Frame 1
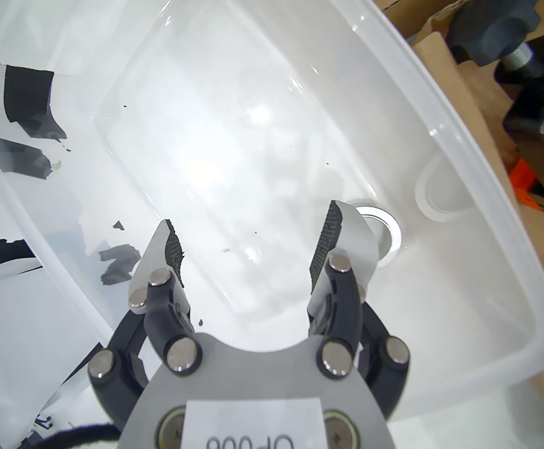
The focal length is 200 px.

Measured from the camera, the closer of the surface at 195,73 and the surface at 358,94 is the surface at 358,94.
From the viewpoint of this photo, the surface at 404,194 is 14.1cm away.
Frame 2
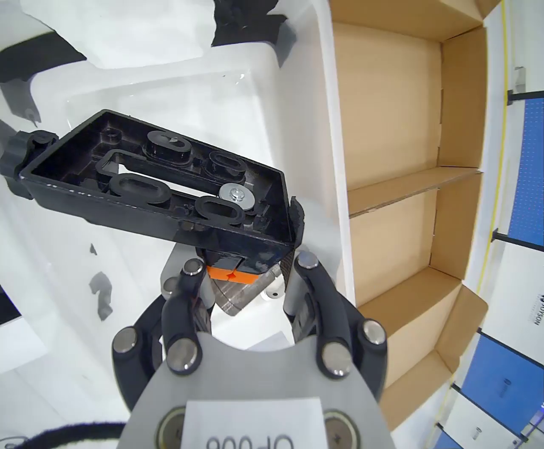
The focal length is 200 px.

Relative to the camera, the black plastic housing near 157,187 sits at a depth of 8.7cm.
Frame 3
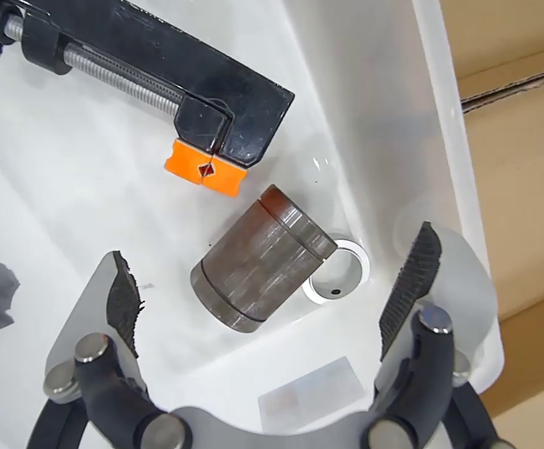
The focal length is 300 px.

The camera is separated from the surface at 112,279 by 10.1cm.
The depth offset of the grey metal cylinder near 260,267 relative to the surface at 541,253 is -8.4cm.
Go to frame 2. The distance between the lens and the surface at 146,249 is 20.2cm.
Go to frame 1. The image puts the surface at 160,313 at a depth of 7.0cm.
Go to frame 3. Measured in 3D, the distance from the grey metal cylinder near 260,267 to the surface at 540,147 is 22.7cm.
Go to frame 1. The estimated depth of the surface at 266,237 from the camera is 18.0cm.
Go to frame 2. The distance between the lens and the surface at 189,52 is 17.6cm.
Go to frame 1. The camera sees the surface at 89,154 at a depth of 17.9cm.
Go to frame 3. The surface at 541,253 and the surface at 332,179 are 20.5cm apart.
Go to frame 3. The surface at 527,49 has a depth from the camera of 18.4cm.
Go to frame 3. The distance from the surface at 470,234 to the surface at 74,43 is 16.6cm.
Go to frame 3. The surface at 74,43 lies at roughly 11.4cm from the camera.
